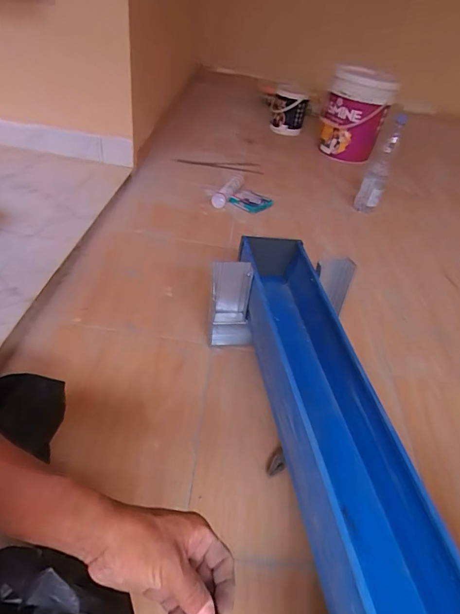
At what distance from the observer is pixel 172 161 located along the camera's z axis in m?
1.464

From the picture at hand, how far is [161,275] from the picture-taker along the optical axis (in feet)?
3.164

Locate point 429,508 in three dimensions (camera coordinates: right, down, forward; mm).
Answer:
(238, 240, 456)

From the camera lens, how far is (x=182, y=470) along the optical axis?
2.100 feet

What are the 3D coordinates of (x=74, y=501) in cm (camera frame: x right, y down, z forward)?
(-12.9, 16.2, 31.7)

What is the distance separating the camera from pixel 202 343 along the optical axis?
81.7cm

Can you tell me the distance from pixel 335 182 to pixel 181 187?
0.584 m

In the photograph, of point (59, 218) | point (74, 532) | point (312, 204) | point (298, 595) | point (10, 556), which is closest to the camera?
point (74, 532)

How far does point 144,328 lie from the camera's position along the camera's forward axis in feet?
2.707

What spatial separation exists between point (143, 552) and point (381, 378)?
0.677 metres

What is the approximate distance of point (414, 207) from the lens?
130.2 centimetres

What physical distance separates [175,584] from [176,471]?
350mm

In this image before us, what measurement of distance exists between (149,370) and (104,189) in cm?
81.4

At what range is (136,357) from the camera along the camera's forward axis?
77.8cm

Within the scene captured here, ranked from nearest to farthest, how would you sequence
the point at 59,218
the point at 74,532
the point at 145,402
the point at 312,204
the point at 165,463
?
the point at 74,532 → the point at 165,463 → the point at 145,402 → the point at 59,218 → the point at 312,204

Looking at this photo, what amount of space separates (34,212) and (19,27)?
0.575 m

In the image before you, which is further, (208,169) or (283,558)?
(208,169)

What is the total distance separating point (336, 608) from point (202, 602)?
19.6 centimetres

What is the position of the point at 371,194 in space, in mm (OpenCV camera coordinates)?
(489, -387, 1319)

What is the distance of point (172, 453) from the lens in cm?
65.3

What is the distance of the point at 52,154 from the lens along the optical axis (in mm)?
1291

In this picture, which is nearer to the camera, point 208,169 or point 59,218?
point 59,218
